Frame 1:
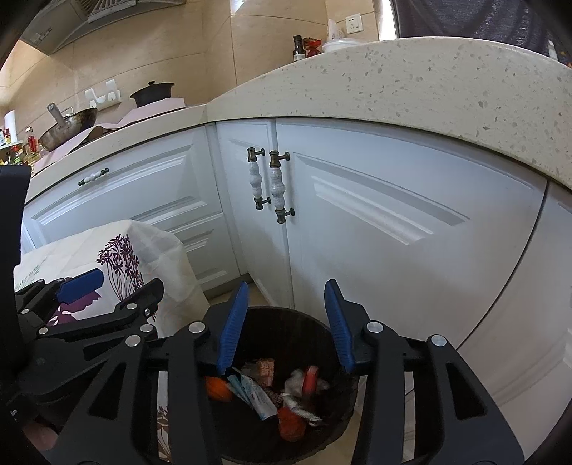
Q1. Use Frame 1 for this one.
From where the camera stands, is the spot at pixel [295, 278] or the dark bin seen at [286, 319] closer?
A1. dark bin seen at [286, 319]

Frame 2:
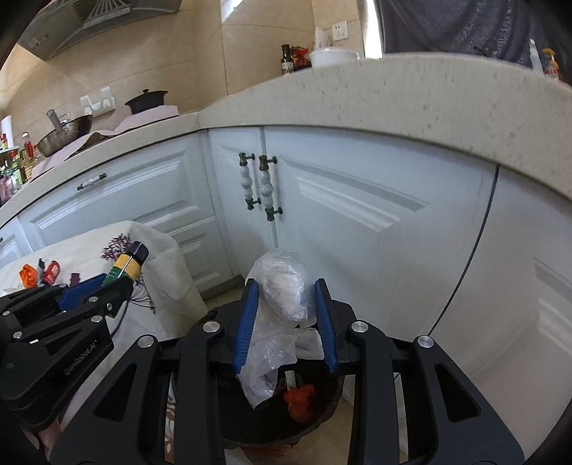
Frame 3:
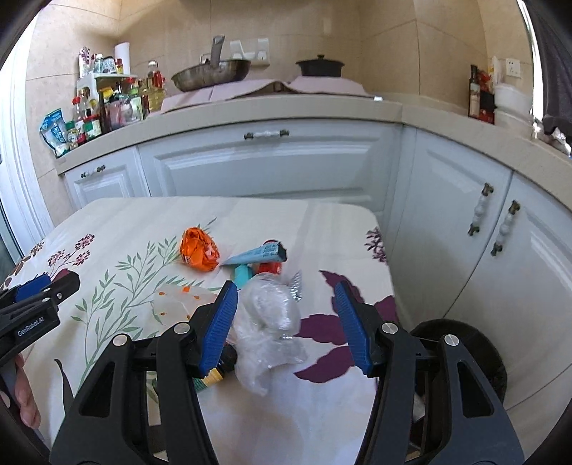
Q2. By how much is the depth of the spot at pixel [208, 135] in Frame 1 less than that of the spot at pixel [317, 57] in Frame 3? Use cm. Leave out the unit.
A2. 22.9

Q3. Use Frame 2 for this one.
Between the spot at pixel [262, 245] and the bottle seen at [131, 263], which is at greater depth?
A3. spot at pixel [262, 245]

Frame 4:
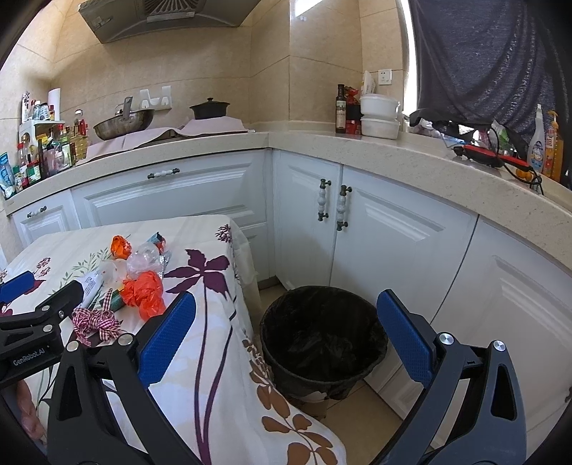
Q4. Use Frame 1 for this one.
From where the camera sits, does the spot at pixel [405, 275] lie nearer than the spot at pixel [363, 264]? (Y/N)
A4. Y

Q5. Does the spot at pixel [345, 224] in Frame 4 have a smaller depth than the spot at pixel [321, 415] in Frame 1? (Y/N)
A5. N

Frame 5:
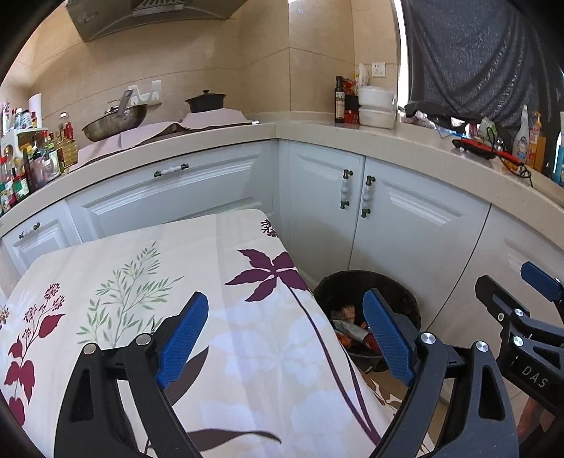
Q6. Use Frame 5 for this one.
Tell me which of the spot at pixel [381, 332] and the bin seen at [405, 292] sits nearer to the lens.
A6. spot at pixel [381, 332]

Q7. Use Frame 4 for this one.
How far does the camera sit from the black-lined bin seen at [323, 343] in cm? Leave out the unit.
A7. 53.2

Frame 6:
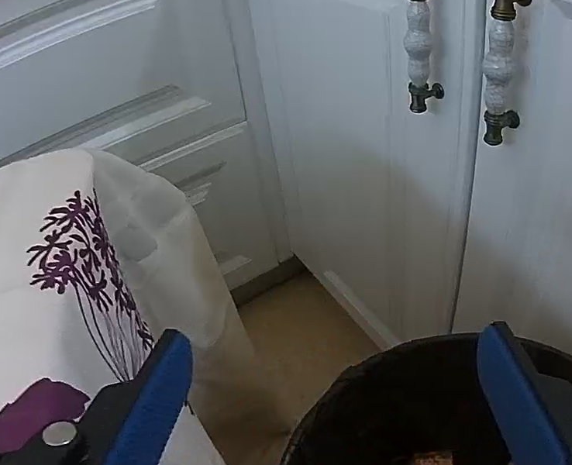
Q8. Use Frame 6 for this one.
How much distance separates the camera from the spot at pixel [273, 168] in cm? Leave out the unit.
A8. 78.9

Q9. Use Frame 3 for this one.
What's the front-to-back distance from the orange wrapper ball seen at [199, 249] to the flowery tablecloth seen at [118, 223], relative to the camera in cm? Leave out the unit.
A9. 12.4

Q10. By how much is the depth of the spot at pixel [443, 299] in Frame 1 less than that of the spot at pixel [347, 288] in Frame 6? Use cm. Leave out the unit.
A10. 60.2

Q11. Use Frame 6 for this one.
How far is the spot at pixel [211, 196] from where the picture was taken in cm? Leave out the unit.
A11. 75.7

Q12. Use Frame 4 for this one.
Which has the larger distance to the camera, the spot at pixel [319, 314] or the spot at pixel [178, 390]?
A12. spot at pixel [319, 314]

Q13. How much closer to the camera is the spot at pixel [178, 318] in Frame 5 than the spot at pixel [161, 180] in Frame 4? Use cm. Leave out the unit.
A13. 58.4

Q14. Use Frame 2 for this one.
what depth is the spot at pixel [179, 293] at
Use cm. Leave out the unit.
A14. 46.3

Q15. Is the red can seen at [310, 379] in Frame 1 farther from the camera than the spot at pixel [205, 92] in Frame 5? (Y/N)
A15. N

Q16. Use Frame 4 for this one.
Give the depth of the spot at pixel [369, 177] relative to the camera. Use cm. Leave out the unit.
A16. 44.4

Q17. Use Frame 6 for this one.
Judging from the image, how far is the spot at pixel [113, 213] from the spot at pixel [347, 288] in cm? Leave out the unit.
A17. 51.6

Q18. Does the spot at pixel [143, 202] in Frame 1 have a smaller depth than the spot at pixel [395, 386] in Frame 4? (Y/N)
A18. N

